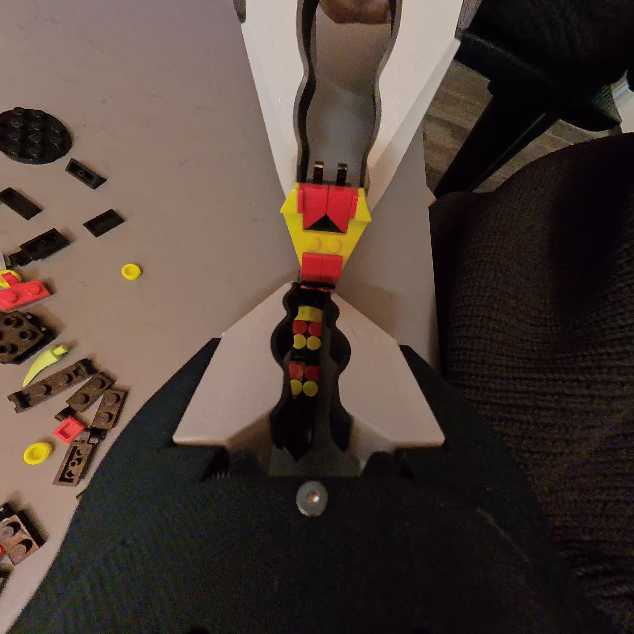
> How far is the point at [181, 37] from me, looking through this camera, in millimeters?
185mm
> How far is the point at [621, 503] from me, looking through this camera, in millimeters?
116mm
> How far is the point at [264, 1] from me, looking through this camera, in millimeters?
87mm
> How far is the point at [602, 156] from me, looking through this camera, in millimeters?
169mm
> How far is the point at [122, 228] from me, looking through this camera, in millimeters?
142mm
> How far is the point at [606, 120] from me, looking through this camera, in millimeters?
238mm
